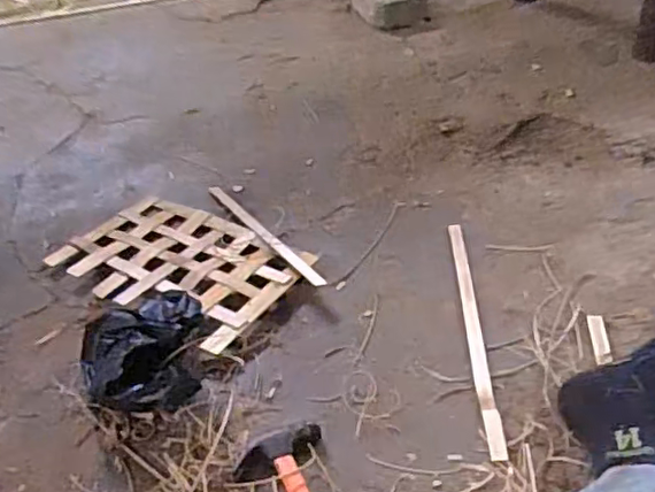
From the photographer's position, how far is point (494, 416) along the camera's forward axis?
78.8 cm

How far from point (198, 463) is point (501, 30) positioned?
1.243m

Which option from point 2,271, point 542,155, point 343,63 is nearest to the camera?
point 2,271

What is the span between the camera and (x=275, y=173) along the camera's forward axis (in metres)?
1.207

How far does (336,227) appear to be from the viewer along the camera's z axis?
42.01 inches

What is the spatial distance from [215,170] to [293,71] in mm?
398

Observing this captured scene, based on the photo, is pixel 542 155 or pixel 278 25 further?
pixel 278 25

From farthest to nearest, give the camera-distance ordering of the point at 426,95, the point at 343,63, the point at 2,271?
1. the point at 343,63
2. the point at 426,95
3. the point at 2,271

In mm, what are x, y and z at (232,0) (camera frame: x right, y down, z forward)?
(-245, -634, 1760)

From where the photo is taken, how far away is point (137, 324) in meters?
0.804

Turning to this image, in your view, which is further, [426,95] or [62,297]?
[426,95]

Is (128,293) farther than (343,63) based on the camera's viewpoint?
No

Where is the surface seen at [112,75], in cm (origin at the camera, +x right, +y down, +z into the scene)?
(-46.9, -37.1, 148.1)

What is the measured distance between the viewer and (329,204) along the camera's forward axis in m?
1.122

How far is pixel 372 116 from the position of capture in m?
1.346

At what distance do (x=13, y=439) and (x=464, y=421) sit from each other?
52.5 centimetres

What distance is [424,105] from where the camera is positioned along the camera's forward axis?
137.0 cm

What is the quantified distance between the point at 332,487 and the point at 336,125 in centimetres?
77.9

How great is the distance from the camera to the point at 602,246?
40.27 inches

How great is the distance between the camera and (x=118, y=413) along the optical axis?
0.808 m

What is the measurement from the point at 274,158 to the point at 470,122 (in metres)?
0.384

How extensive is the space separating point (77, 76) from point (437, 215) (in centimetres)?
87.5

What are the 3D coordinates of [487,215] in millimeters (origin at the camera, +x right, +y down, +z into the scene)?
(253, -48, 1075)
